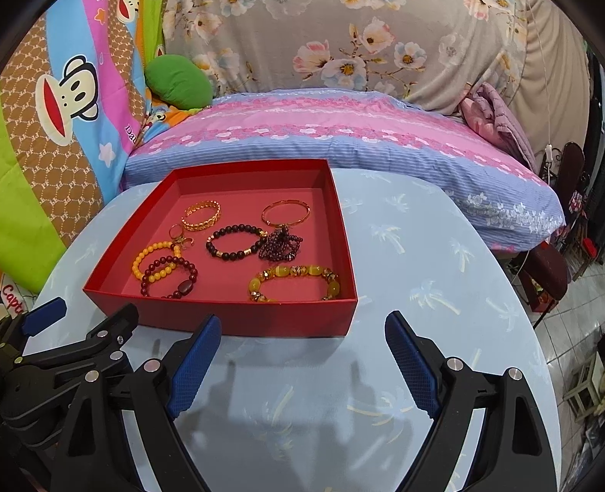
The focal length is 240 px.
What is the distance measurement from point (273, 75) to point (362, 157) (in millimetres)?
873

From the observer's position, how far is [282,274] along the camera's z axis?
221mm

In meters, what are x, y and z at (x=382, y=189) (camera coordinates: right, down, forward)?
(0.124, -0.089, 0.351)

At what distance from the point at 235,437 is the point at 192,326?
9.3cm

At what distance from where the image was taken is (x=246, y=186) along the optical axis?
1.136 feet

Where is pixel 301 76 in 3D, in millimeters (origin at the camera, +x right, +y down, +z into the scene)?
(-6, -824, 944)

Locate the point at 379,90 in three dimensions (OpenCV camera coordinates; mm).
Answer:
(383, -787, 966)

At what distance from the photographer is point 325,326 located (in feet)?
0.540

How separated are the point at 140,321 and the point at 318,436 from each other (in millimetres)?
175

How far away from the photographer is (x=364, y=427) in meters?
0.123

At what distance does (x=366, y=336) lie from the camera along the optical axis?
0.176 meters

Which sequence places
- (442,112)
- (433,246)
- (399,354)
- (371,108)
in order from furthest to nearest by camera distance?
1. (442,112)
2. (371,108)
3. (433,246)
4. (399,354)

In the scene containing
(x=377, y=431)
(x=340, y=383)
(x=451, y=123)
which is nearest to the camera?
(x=377, y=431)

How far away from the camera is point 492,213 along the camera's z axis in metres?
0.412

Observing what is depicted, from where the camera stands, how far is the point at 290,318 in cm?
15.4

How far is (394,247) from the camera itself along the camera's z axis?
254mm

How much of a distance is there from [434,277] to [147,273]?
0.300m

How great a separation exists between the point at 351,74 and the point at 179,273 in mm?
1161

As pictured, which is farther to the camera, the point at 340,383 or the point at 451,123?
the point at 451,123

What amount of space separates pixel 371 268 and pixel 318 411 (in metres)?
0.145

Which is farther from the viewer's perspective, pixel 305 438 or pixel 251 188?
pixel 251 188

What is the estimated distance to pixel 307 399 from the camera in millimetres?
142
